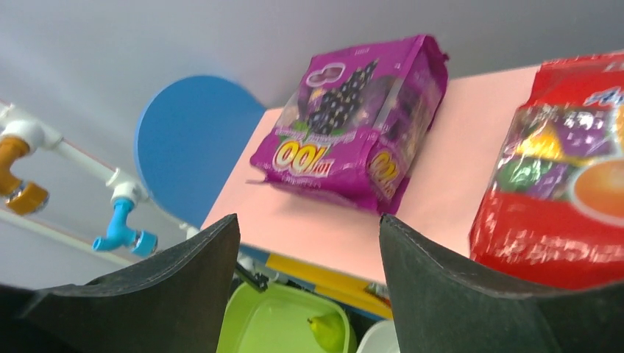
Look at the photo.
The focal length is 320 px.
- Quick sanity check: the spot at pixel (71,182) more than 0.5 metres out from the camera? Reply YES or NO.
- YES
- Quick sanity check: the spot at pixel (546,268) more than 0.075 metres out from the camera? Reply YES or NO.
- YES
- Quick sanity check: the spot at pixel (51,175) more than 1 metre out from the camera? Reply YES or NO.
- NO
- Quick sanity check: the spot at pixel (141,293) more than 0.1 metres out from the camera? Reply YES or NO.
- NO
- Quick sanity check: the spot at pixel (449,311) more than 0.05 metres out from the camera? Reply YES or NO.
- YES
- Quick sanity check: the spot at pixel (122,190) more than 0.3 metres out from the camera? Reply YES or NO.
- YES
